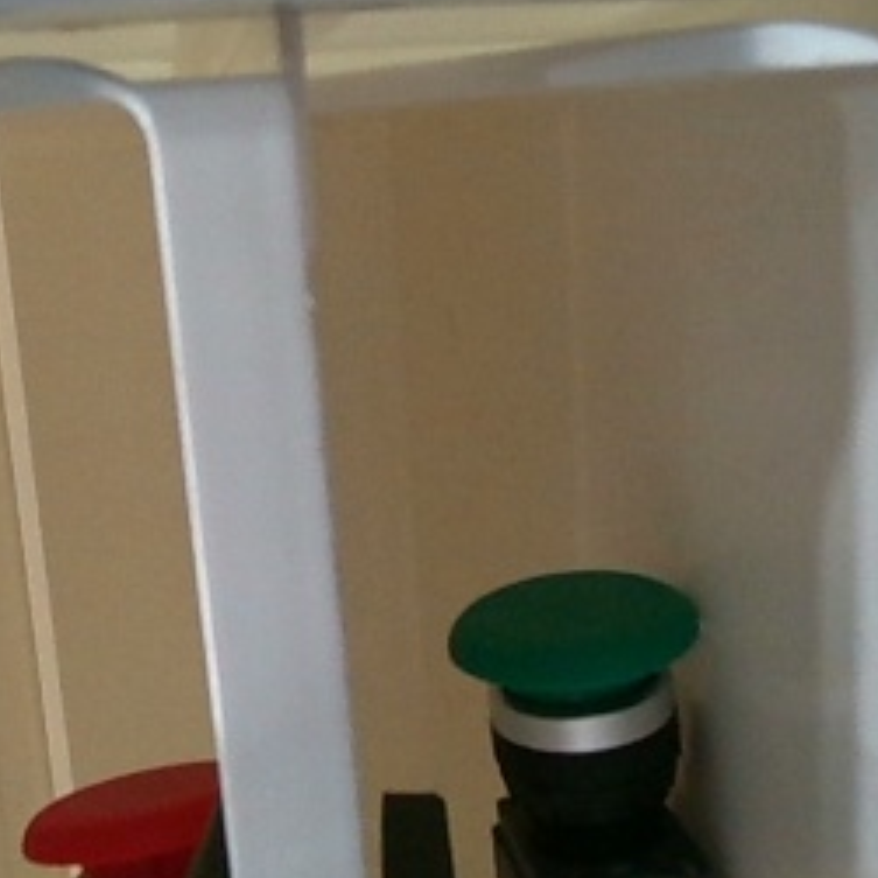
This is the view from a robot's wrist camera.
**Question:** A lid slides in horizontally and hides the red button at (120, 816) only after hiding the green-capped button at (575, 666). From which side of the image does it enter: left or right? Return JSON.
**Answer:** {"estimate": "right"}

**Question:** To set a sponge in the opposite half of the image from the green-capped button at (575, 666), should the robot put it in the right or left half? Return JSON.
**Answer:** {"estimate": "left"}

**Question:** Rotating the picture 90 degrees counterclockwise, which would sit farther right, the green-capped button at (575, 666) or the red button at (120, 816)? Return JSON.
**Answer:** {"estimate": "the red button"}

